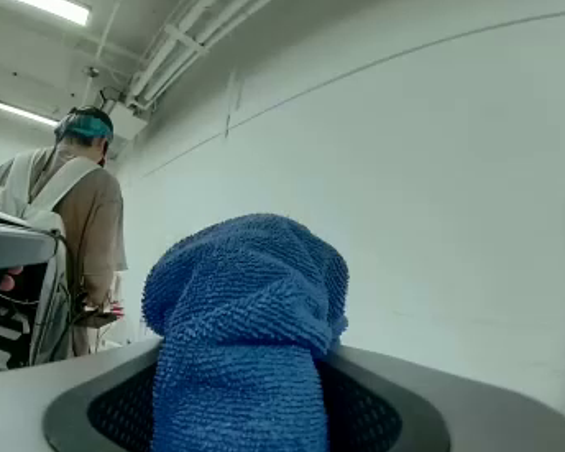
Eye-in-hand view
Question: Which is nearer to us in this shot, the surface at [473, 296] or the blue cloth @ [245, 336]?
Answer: the blue cloth @ [245, 336]

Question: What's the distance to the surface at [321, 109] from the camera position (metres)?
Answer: about 1.197 m

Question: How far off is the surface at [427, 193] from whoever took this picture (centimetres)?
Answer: about 81.7 cm

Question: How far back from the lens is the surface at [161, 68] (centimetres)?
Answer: about 185.0 cm

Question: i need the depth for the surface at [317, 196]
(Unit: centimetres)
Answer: about 111.5 cm

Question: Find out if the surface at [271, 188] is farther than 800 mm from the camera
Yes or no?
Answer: yes

